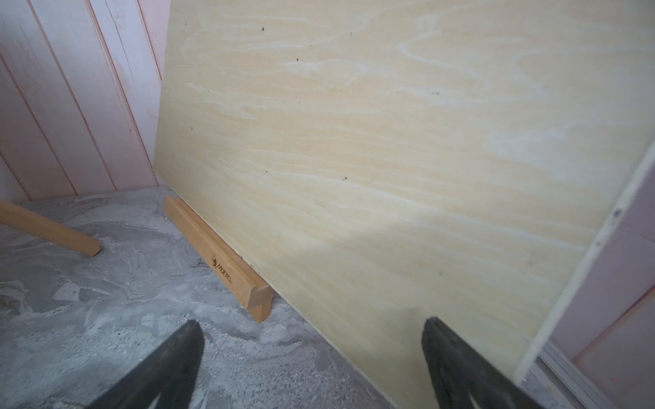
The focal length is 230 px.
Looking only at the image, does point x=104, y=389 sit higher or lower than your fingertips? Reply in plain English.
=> Point x=104, y=389 is lower in the image.
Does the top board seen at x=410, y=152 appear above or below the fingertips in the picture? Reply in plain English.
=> In the picture, the top board seen at x=410, y=152 is above the fingertips.
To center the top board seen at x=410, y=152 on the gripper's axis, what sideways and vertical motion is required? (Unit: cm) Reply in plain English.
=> To line the gripper up with the top board, it should move 4.6 cm to the right and 5.8 cm up.
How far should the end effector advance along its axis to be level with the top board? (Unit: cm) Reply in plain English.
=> Only counting the approach direction, the top board is forward of the fingertip plane by 4.9 cm.
